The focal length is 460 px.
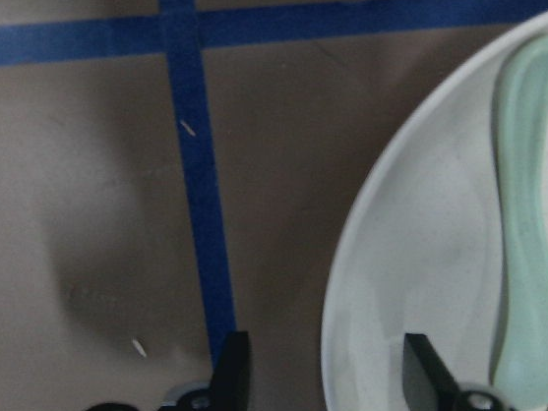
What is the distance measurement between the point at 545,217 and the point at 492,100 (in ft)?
0.19

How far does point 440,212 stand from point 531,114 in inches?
1.73

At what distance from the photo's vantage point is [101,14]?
127 mm

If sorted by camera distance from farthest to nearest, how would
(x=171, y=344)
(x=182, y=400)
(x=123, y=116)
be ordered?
(x=171, y=344) → (x=123, y=116) → (x=182, y=400)

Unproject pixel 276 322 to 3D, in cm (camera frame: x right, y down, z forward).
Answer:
(0.1, 4.3, 16.5)

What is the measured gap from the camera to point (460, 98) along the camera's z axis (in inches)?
5.82

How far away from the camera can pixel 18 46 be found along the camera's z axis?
0.12m

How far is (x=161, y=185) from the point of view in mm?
143

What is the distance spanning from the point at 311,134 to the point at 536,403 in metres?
0.15

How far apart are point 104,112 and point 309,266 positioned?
8.4cm

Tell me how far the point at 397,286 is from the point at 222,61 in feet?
0.33

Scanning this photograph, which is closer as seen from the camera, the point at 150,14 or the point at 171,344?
the point at 150,14

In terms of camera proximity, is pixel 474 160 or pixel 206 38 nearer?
pixel 206 38

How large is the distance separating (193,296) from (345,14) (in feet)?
0.34

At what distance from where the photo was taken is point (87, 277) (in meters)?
0.14

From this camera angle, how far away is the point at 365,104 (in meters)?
0.15

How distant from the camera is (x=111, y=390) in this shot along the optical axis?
15.6cm

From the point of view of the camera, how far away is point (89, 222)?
0.14 metres

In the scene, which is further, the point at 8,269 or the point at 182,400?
the point at 8,269

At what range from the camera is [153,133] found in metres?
0.14

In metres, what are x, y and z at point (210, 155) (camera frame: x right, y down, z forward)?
(-0.020, -0.016, 0.144)

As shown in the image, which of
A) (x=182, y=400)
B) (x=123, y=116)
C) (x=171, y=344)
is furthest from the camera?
(x=171, y=344)

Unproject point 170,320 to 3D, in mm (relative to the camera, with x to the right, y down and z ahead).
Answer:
(-35, 39, 155)
